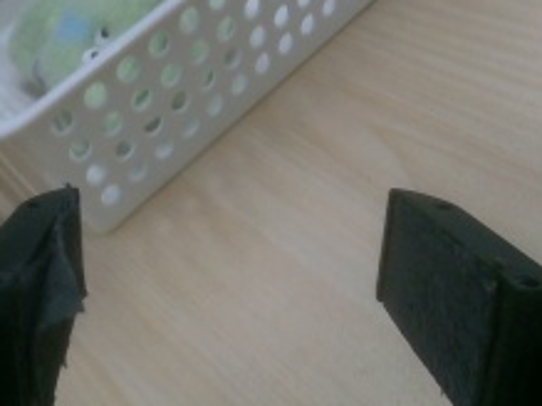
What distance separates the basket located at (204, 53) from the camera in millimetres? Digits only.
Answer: 207
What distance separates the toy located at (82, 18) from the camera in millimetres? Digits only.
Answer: 241
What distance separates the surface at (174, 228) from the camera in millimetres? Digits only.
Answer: 229
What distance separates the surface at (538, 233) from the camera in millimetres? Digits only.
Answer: 206
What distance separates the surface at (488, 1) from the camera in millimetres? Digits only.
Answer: 272
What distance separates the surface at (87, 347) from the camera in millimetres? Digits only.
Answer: 205
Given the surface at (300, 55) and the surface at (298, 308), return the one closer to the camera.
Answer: surface at (298, 308)
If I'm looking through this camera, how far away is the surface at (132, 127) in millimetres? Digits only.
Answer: 202
